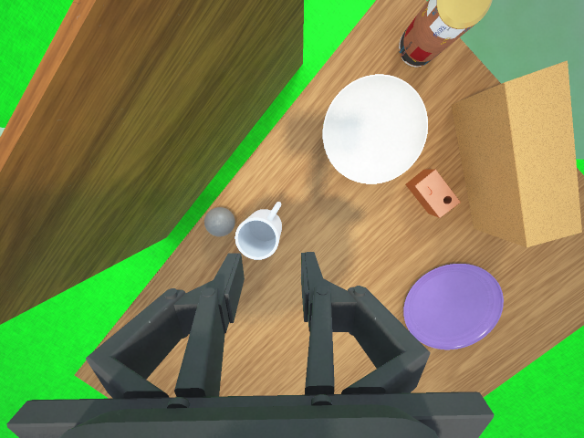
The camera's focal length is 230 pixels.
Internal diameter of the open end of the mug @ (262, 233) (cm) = 6.4
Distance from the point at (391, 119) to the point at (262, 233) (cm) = 32.0
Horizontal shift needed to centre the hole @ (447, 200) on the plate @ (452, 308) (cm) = 23.7
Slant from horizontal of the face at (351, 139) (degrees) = 0
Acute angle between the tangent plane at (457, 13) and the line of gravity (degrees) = 90
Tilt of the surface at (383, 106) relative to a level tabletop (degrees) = 31
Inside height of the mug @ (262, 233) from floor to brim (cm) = 8.4
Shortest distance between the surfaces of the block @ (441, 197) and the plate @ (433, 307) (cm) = 10.8
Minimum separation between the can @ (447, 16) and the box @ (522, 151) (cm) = 8.2
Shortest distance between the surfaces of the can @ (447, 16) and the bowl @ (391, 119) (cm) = 4.8
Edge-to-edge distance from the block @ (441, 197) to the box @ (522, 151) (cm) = 3.7
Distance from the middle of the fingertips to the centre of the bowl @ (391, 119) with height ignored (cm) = 17.2
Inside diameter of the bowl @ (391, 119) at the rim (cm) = 16.4
